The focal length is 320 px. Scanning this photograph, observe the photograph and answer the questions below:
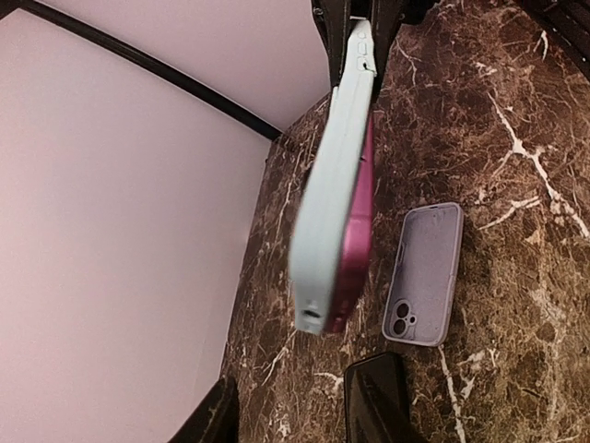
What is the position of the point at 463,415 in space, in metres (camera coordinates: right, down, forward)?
(0.150, 0.165, 0.207)

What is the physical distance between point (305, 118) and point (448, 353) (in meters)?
0.657

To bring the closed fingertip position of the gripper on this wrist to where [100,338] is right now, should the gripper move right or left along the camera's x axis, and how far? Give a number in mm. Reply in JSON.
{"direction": "left", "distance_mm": 359}

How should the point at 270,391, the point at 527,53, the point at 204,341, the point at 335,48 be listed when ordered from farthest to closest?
1. the point at 204,341
2. the point at 270,391
3. the point at 527,53
4. the point at 335,48

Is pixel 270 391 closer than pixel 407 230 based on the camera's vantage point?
No

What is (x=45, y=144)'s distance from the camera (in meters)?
0.546

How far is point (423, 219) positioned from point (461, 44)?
0.301 m

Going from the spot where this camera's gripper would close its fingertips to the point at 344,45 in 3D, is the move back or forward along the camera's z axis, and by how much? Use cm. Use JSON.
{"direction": "forward", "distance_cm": 3.2}

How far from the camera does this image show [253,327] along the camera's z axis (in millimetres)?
557

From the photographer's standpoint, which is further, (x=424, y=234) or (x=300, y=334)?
(x=300, y=334)

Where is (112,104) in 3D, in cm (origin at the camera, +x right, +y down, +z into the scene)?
(-44.4, -29.7, 67.8)

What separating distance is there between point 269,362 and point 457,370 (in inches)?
12.25

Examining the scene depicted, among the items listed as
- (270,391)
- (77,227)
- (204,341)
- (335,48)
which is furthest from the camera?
(204,341)

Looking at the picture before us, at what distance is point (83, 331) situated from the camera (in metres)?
0.488

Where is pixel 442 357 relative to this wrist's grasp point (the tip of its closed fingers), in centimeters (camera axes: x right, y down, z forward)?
(14.2, 7.2, 16.1)

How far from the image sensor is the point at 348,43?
0.123 m

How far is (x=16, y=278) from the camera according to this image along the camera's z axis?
43.7 centimetres

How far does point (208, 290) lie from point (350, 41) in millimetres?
633

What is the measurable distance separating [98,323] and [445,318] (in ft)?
1.900

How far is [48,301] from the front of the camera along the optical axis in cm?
46.5

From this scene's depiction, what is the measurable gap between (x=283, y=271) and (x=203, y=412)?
0.488 metres

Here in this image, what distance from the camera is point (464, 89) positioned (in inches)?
14.02

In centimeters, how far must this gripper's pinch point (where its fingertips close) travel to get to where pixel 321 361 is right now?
31.8

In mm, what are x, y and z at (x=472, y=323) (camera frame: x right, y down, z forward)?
(167, 91, 243)

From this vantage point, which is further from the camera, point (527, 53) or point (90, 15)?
point (90, 15)

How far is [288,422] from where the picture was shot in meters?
0.373

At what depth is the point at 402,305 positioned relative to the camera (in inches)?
12.40
